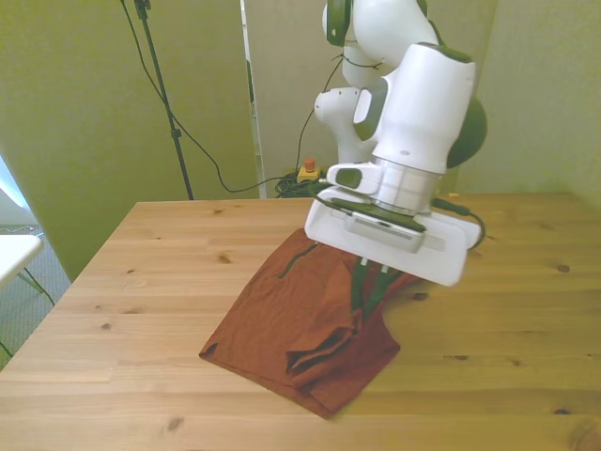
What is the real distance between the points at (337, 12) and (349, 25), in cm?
3.6
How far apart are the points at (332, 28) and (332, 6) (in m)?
0.041
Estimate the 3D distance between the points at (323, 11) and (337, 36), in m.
0.056
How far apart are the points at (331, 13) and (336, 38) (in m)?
0.050
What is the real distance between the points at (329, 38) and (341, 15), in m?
0.067
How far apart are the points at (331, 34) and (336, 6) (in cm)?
5.4
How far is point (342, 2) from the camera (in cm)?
71.6
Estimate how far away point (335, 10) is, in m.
0.732
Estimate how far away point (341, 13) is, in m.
0.723
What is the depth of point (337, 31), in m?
0.758
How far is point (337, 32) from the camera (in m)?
0.760
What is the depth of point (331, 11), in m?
0.737
